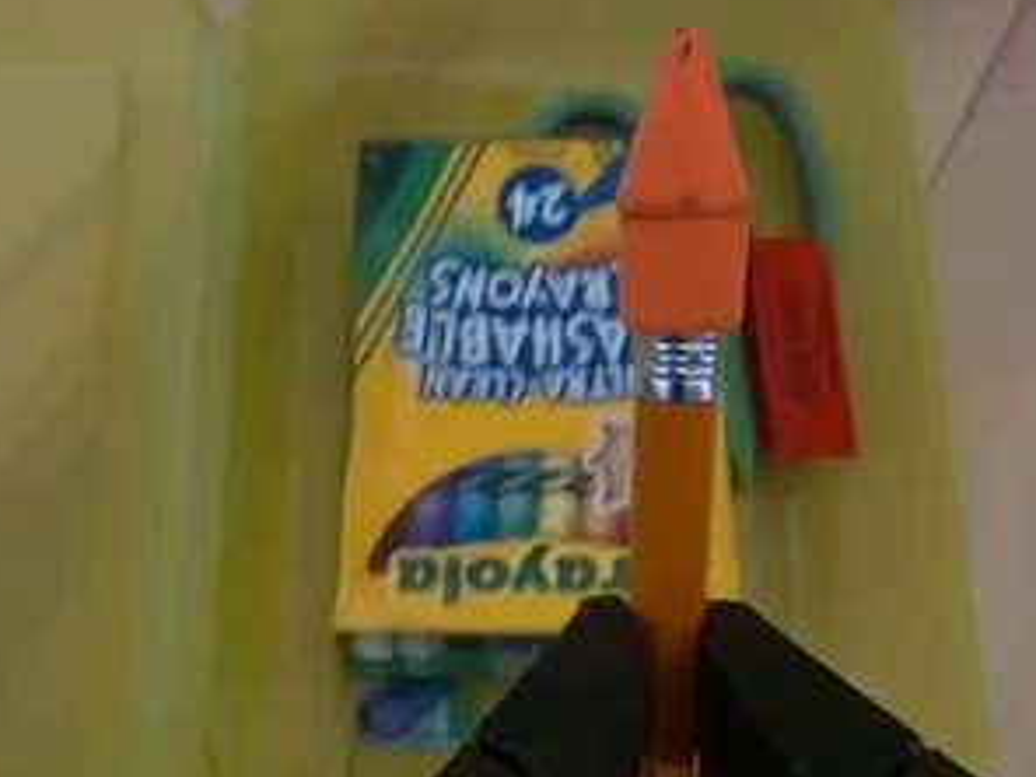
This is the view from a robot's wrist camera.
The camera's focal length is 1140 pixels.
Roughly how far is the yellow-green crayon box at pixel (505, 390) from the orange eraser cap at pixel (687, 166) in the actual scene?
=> approx 120 millimetres
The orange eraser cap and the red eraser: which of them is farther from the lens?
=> The red eraser is further.
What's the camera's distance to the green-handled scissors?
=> Roughly 266 millimetres from the viewpoint.
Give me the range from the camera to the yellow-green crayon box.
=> I'd say 210 millimetres.
